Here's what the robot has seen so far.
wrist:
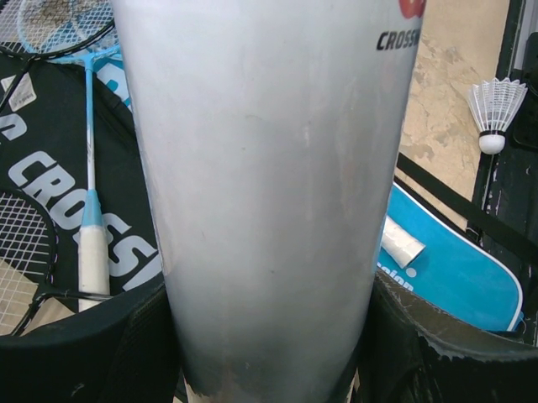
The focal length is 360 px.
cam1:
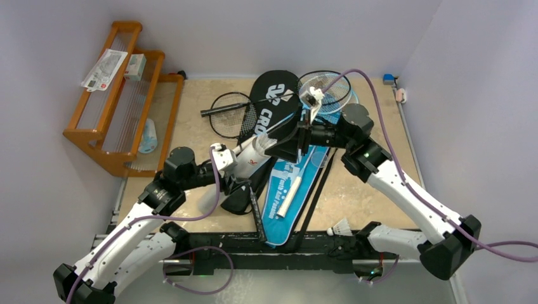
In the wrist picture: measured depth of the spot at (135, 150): 17in
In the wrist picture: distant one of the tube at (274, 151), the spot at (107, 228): the spot at (107, 228)
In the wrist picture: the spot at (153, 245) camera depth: 15in
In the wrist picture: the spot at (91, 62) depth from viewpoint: 20in
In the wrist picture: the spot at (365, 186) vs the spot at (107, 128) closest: the spot at (365, 186)
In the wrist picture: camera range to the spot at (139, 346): 4in
